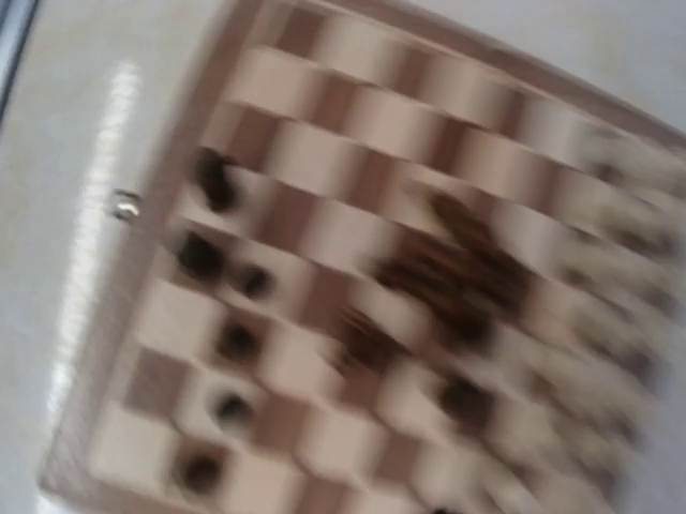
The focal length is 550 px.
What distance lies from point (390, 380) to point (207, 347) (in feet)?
0.277

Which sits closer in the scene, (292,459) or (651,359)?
(292,459)

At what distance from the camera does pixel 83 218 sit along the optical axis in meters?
0.259

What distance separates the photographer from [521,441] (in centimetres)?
25.3

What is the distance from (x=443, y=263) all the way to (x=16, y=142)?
22.4 cm

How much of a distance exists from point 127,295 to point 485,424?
0.178m

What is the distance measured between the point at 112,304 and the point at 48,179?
8.0cm

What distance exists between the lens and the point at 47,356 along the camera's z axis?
0.251 m

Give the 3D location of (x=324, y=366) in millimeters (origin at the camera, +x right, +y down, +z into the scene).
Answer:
(-6, 49, 244)

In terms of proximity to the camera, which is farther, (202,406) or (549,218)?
(549,218)

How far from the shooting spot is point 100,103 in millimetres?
264

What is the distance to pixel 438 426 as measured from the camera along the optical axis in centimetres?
24.8

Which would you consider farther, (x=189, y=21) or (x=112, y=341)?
(x=189, y=21)

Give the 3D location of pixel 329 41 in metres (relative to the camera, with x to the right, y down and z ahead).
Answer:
(-0.004, -0.105, 0.256)

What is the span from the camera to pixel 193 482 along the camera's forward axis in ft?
0.761

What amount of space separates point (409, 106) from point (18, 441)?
0.845 ft

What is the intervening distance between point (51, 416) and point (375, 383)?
0.530 feet

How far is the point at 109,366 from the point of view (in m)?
0.232

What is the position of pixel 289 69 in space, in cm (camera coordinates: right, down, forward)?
(-2.3, -9.0, 25.2)

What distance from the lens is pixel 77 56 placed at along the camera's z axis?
10.39 inches

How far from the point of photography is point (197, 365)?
0.237 m
